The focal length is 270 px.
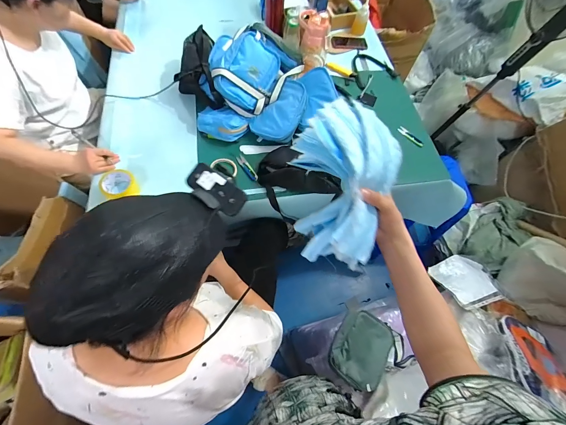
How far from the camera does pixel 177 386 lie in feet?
1.491

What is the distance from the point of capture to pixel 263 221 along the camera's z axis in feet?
3.309

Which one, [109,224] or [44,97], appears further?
[44,97]

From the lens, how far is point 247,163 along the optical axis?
0.931 m

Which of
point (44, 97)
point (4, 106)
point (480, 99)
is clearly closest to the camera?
point (4, 106)

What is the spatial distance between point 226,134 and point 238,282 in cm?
49.2

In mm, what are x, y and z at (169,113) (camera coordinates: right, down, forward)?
(-420, -366, 1017)

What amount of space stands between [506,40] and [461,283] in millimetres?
1326

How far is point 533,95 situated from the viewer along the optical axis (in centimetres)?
113.2

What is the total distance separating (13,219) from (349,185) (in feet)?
5.697

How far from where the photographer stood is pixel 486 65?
4.903 ft

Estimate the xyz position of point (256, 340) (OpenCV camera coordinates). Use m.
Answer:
(-0.052, 0.253, 0.546)

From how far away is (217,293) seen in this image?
2.176 ft

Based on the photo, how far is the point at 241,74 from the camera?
89.7cm

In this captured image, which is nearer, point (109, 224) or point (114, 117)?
point (109, 224)

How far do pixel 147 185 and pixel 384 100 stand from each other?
2.990ft

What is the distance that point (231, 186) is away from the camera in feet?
1.478

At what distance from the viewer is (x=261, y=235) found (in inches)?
39.72

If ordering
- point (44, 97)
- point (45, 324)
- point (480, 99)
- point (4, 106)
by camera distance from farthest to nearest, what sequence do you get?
point (480, 99) → point (44, 97) → point (4, 106) → point (45, 324)

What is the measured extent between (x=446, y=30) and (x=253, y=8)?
1.213m

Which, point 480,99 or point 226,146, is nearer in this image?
point 226,146

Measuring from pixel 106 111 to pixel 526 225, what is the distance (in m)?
1.765

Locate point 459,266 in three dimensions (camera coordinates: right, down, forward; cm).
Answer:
(72.0, 22.0, 112.4)
